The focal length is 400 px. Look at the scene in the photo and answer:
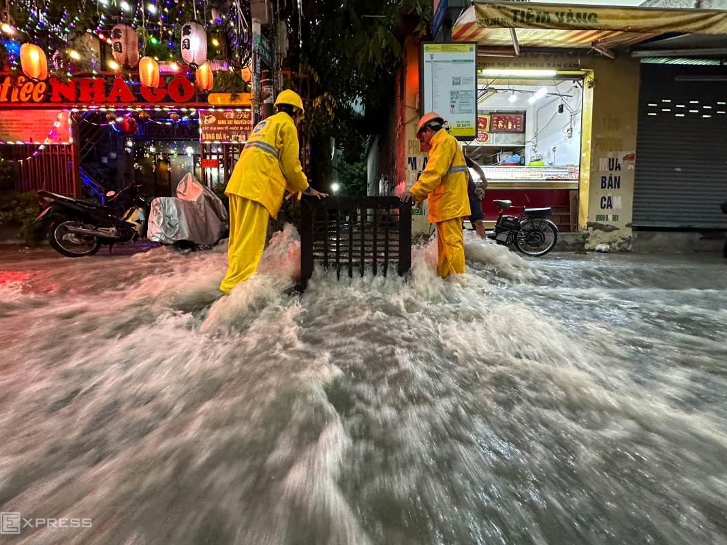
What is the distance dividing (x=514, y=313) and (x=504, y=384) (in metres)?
1.12

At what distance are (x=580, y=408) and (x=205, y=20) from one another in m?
8.89

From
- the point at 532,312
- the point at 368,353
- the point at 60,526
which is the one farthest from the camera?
the point at 532,312

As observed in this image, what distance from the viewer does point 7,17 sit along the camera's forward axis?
712 centimetres

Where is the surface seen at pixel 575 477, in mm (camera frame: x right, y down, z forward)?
(750, 724, 1392)

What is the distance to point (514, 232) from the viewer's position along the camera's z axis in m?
7.09

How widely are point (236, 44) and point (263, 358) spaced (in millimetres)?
7503

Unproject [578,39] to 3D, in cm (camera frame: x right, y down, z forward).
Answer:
(389, -421, 712)

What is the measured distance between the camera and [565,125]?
35.7ft

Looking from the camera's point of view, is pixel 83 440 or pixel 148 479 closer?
pixel 148 479

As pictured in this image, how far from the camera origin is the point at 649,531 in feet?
3.82

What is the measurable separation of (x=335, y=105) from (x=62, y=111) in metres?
6.51

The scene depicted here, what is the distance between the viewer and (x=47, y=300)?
383cm

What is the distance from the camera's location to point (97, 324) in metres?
3.05

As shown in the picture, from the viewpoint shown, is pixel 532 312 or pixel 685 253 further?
pixel 685 253

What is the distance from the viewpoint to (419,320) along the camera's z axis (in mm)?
3168

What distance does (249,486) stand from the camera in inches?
52.6

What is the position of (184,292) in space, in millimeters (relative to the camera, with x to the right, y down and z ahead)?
(-1733, 195, 3856)

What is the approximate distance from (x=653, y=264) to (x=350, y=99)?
26.7 feet

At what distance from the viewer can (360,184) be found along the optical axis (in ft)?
78.3

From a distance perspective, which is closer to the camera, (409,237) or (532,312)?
(532,312)

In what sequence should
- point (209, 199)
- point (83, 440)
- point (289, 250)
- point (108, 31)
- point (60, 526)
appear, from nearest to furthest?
point (60, 526)
point (83, 440)
point (289, 250)
point (209, 199)
point (108, 31)

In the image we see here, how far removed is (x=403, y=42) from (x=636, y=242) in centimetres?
623
